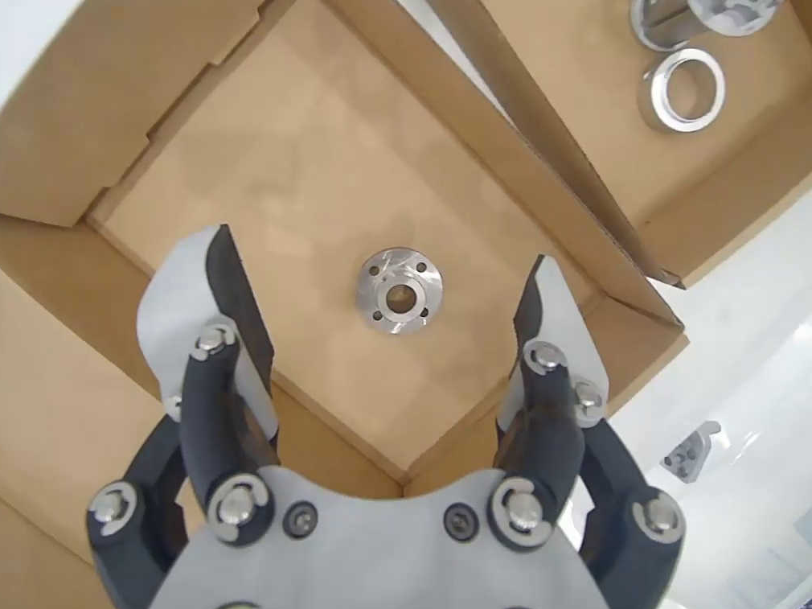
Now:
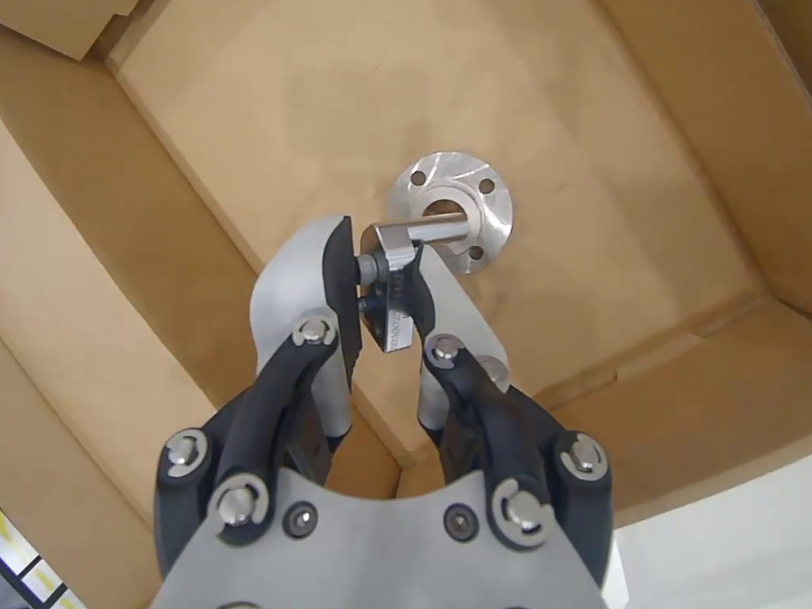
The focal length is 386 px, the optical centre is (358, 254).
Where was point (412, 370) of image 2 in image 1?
[393, 409]
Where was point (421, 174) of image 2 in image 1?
[375, 268]
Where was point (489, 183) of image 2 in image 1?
[422, 265]
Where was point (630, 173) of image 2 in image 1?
[505, 242]
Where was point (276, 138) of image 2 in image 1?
[255, 260]
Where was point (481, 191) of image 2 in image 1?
[418, 271]
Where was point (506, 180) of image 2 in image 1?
[430, 261]
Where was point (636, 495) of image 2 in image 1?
hidden
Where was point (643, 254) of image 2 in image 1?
[525, 291]
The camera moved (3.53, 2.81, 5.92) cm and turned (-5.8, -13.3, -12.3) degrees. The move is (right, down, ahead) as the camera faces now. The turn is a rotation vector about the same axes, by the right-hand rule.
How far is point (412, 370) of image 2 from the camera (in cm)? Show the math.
Match in image 1: (393, 409)
Lens distortion: small
Corrected for the turn = (393, 409) rotated by (5.8, 13.3, 12.3) degrees = (453, 384)
Shift in x = 453 - 412 = 41 px
Pixels from centre = 453 - 358 = 95 px
Depth = (focal length · move right - pixels from centre · move ahead) / shift = (386 · 3.53 - 95 · 5.92) / 41 = (1362.58 - 562.4) / 41 = 800.18 / 41 = 19.5 cm
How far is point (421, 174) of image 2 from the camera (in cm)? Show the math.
Match in image 1: (375, 268)
Lens distortion: small
Corrected for the turn = (375, 268) rotated by (5.8, 13.3, 12.3) degrees = (468, 242)
Shift in y = 242 - 174 = 68 px
Pixels from centre = 242 - 254 = -12 px
Depth = (focal length · move down - pixels from centre · move ahead) / shift = (386 · 2.81 - (-12) · 5.92) / 68 = (1084.66 - (-71.04)) / 68 = 1155.7 / 68 = 17.0 cm
